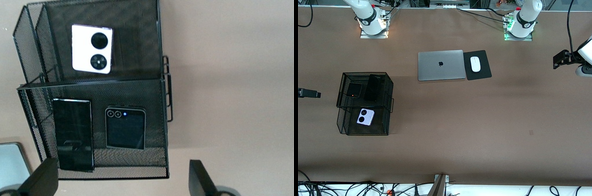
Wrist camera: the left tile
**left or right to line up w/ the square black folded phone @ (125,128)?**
left

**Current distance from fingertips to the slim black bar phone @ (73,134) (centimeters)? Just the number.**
28.4

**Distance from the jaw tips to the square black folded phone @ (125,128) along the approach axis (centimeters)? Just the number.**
23.3

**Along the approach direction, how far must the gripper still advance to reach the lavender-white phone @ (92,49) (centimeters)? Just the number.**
26.7

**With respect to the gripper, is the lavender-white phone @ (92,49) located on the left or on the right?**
left

